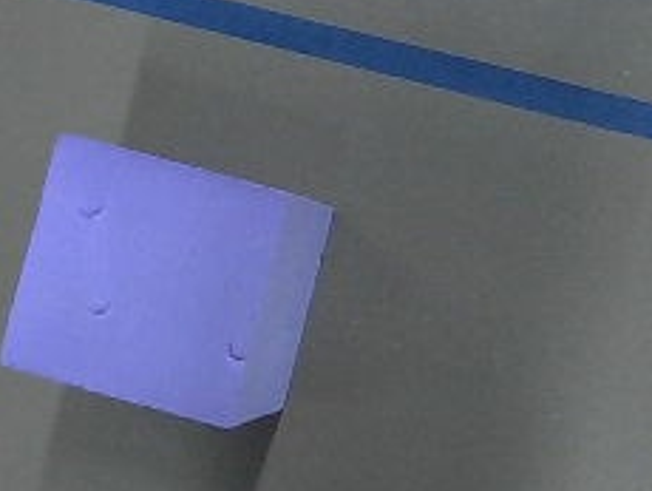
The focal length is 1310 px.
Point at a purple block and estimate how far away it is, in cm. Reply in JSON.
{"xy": [163, 290], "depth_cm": 32.2}
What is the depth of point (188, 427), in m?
0.385
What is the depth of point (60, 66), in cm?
39.0
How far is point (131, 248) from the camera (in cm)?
32.4
